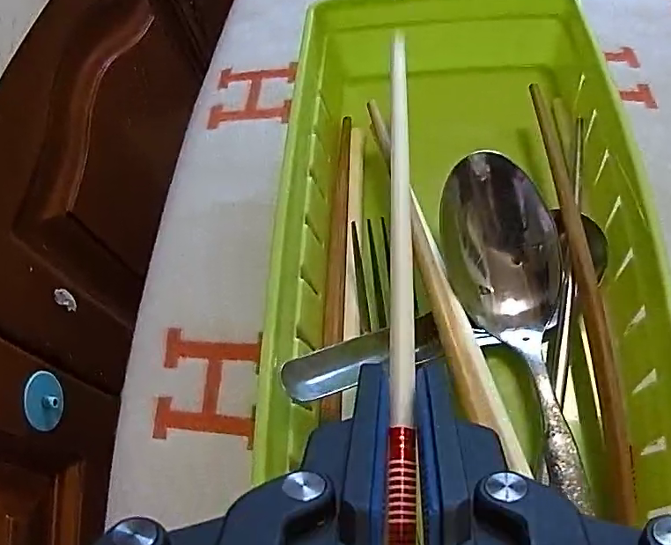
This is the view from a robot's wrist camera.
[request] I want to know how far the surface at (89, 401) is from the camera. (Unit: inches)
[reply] 13.3
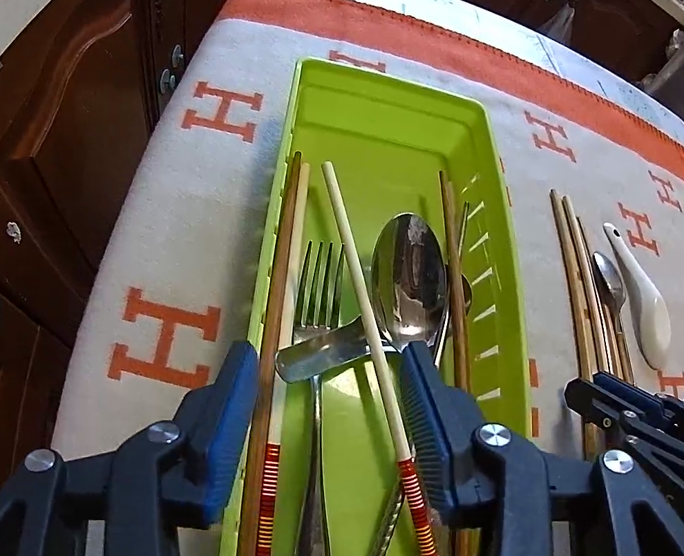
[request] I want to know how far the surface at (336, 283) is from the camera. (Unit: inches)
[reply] 8.4
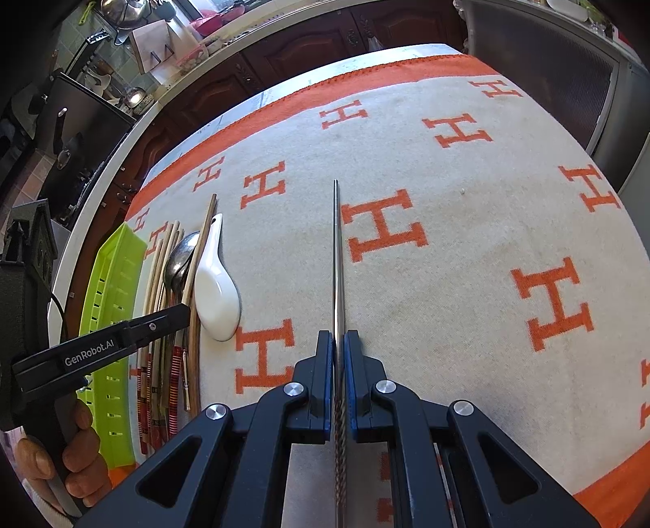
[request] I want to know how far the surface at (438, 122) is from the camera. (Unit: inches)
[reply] 6.9
